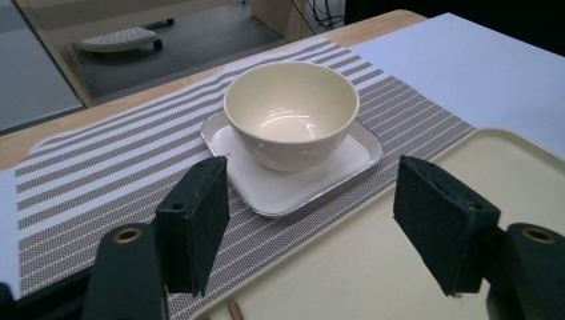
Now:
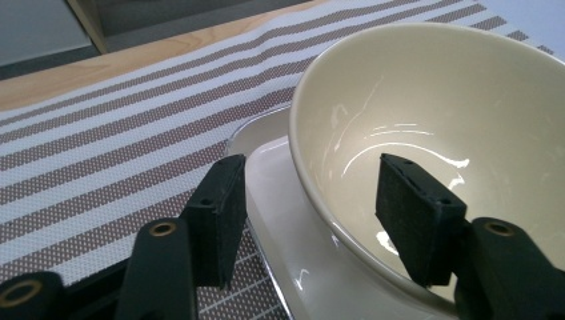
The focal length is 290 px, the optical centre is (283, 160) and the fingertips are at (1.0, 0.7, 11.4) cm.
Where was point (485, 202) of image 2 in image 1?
[320, 129]
